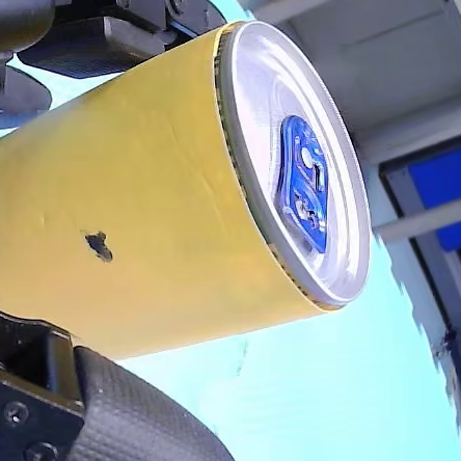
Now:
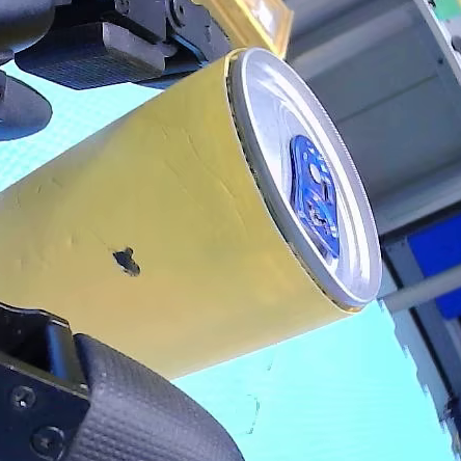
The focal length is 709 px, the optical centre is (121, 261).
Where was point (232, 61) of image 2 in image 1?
[222, 39]
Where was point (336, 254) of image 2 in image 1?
[322, 250]
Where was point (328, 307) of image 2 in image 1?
[308, 307]
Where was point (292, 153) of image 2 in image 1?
[282, 138]
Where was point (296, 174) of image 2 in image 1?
[285, 163]
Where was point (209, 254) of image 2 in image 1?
[185, 248]
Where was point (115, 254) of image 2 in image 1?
[88, 237]
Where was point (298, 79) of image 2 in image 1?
[297, 51]
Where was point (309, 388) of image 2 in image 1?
[300, 329]
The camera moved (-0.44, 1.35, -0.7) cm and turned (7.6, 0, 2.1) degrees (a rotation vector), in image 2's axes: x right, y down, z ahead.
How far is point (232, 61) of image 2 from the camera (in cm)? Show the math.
Same point in image 1: (222, 39)
Lens distortion: too large to triangulate
Estimated depth: about 12.4 cm
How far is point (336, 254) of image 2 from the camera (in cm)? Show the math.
Same point in image 1: (322, 250)
Lens distortion: too large to triangulate
Estimated depth: about 12.4 cm
